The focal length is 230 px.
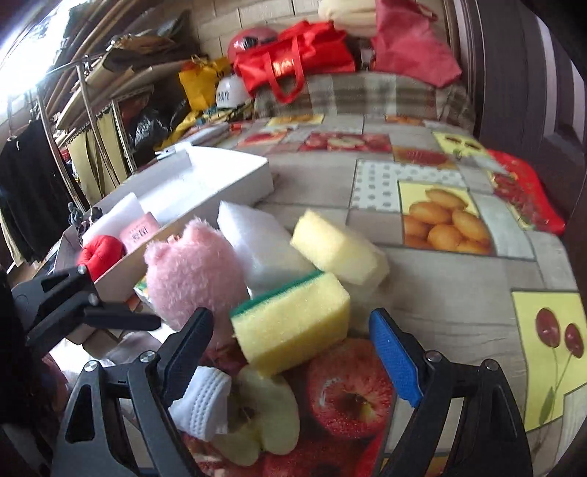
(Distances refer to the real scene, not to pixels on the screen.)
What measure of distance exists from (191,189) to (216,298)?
0.255 meters

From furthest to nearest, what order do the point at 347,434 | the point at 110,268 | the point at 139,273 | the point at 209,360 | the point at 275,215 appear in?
the point at 275,215 > the point at 139,273 > the point at 110,268 > the point at 209,360 > the point at 347,434

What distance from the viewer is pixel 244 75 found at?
60.4 centimetres

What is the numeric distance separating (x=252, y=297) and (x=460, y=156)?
395 millimetres

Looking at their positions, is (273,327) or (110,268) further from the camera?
(110,268)

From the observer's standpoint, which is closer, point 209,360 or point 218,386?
point 218,386

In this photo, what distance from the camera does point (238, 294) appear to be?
122 mm

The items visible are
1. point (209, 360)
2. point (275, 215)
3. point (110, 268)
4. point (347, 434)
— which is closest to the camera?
point (347, 434)

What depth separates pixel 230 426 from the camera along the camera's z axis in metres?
0.095

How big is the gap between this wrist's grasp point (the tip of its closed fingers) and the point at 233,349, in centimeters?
4.7

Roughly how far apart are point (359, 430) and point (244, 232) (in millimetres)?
137

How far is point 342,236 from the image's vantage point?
114mm

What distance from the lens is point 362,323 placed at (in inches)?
5.23

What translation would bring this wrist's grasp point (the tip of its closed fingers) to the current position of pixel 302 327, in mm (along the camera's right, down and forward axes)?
(4, -1, -31)

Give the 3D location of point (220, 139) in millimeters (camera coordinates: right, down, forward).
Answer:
(-176, -275, 502)

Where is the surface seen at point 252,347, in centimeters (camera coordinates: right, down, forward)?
(-1.7, 4.4, 9.3)

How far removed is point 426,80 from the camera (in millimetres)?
398

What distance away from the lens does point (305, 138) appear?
407mm

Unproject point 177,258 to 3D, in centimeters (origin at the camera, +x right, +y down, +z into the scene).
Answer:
(-5.9, 0.5, 10.8)

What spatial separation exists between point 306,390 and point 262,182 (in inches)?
8.33

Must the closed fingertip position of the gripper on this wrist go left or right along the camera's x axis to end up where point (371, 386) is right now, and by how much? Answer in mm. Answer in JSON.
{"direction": "right", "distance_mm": 43}

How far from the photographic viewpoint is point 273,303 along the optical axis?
107 millimetres

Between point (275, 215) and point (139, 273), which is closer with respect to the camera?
point (139, 273)

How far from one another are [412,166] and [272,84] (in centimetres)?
56.6

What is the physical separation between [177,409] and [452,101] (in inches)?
30.36

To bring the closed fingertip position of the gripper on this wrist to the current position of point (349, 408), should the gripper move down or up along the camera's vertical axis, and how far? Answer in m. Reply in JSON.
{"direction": "down", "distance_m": 0.048}

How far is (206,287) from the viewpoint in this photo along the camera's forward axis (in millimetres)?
111
